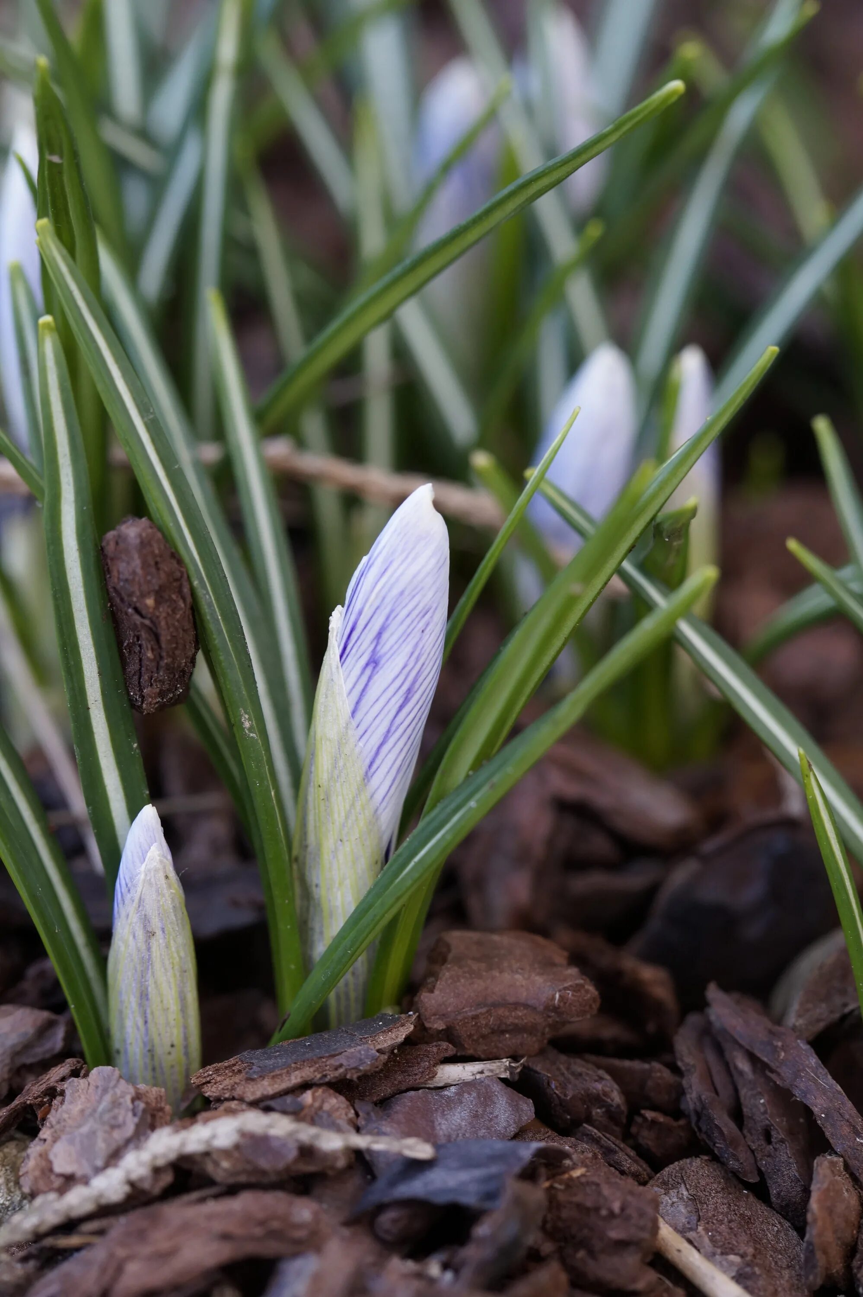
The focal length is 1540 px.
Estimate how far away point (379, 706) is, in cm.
17.7
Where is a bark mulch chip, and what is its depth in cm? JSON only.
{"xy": [306, 1060], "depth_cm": 17.4}
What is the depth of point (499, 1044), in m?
0.183
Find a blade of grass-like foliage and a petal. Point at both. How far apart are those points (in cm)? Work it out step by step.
Blade of grass-like foliage: pixel (205, 590), depth ≈ 18.0 cm
Petal: pixel (396, 649), depth ≈ 17.5 cm
Gap across the image ≈ 2.3 cm
Depth gap = 18.0 - 17.5 = 0.5 cm
Straight-line distance = √(gap across the image² + depth gap²) = √(2.3² + 0.5²) = 2.4 cm
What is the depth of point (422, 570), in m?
0.171
